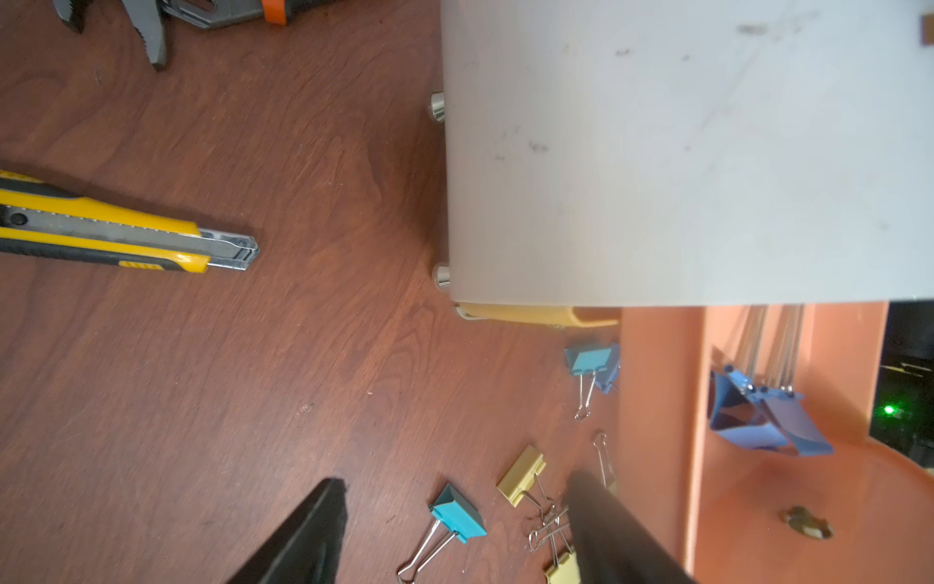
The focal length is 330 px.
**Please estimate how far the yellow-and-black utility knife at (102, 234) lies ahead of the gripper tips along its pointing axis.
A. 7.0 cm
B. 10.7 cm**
B.

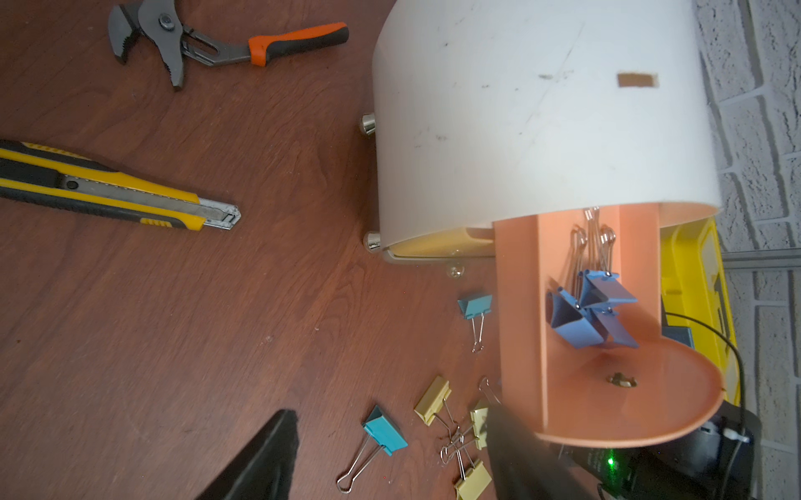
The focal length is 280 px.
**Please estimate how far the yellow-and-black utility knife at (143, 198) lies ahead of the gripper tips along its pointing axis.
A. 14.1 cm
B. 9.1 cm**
A.

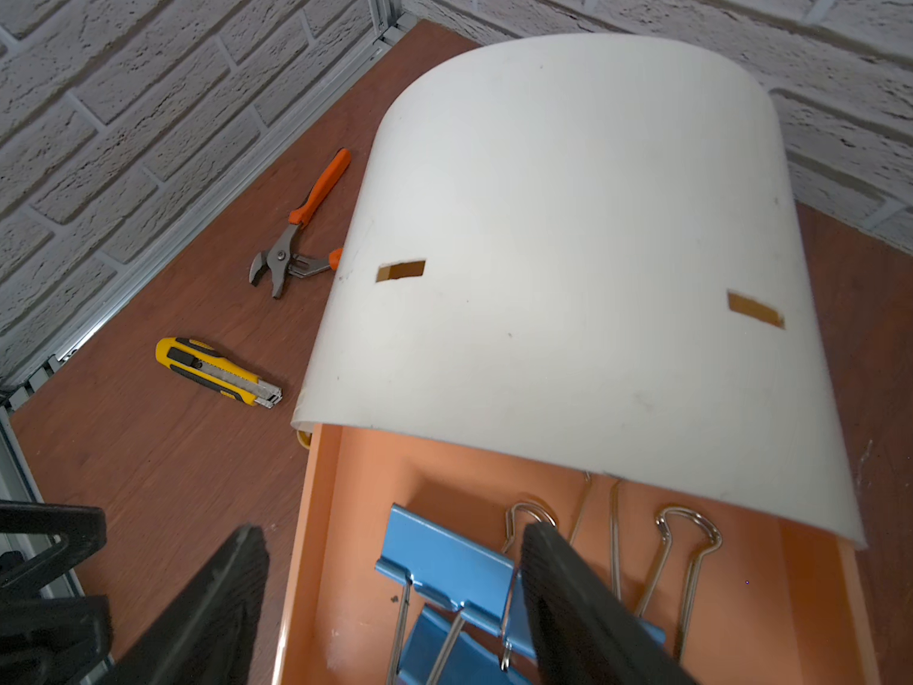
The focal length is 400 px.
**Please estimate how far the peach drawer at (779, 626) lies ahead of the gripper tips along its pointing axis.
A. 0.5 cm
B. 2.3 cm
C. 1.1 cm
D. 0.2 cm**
B.

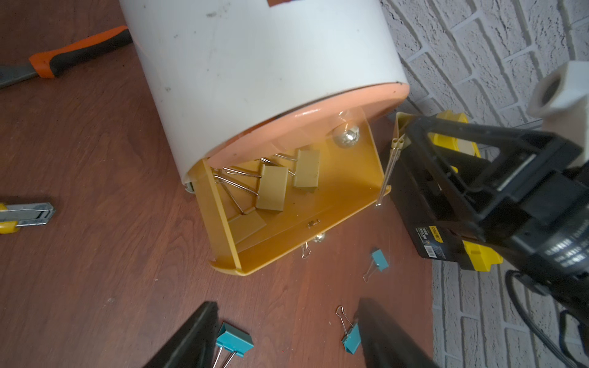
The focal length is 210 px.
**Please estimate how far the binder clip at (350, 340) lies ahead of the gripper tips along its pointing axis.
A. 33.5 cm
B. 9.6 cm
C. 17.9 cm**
C.

